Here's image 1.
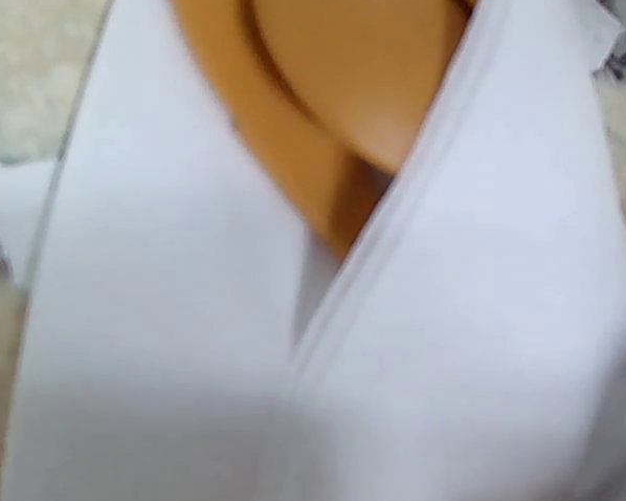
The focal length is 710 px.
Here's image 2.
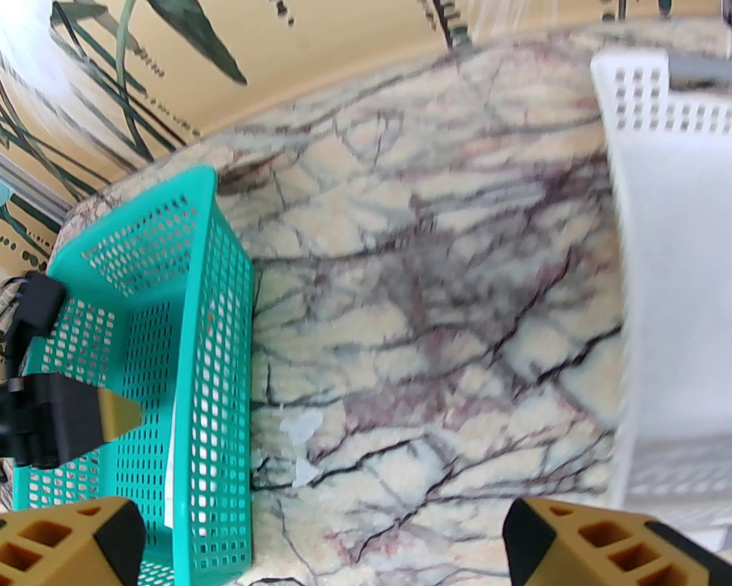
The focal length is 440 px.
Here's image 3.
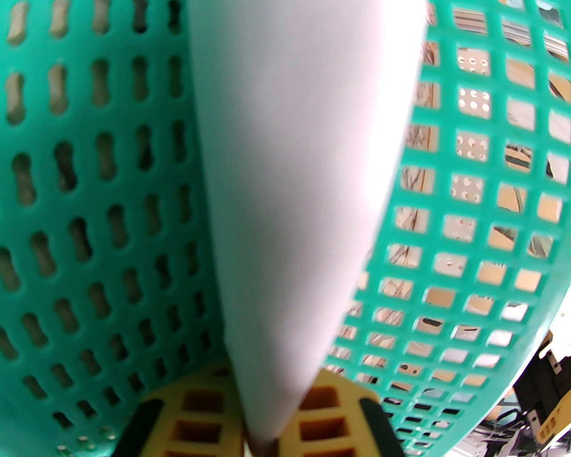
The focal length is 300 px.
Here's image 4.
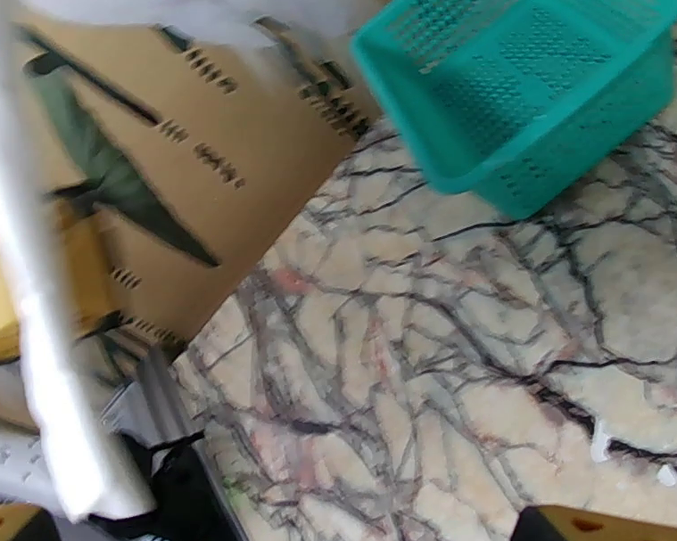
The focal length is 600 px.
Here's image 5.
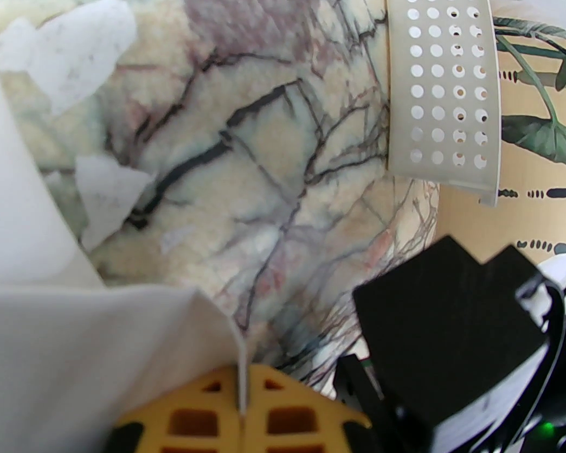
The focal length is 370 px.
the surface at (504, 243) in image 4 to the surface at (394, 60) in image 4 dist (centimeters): 29
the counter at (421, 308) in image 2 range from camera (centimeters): 31
